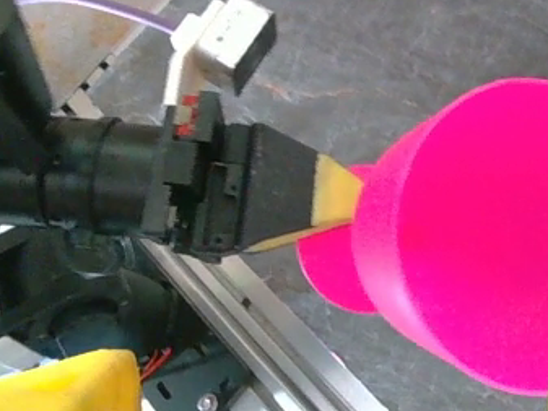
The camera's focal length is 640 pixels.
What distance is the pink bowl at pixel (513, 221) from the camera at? 217 millimeters
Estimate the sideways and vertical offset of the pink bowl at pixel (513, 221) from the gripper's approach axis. Right 57 millimeters; down 47 millimeters
